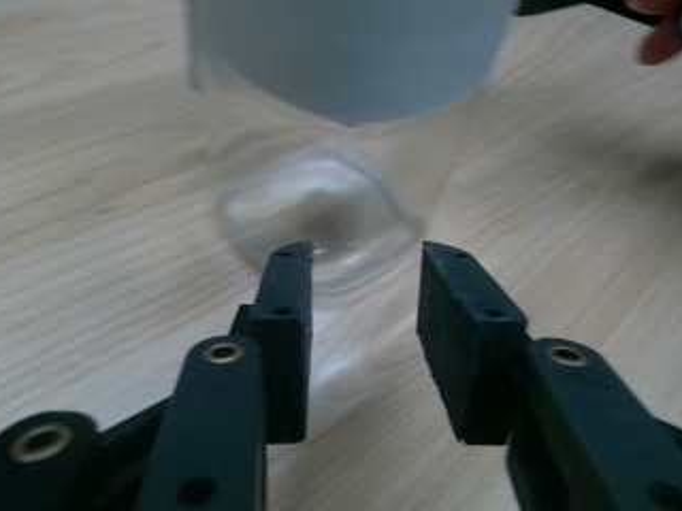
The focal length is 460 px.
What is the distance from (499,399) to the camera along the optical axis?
8.0cm

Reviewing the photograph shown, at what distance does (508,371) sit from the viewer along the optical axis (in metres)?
0.078

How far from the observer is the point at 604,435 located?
55mm

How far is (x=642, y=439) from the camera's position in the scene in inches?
2.16

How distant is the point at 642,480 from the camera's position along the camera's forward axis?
49mm

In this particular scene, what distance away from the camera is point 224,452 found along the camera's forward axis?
5.2cm

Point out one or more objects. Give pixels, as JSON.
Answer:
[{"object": "jar", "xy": [329, 203]}]
